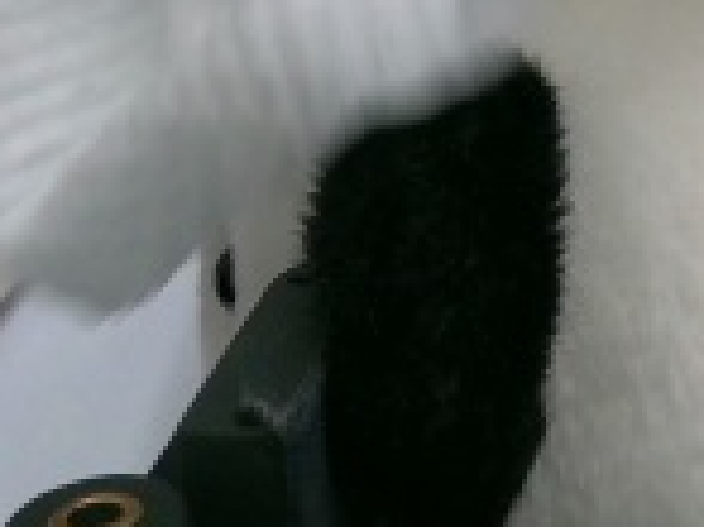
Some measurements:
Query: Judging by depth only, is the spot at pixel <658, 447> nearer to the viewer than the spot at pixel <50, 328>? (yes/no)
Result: yes
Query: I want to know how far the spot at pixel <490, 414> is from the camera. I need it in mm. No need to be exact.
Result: 85
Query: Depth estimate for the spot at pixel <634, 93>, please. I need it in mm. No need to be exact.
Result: 86
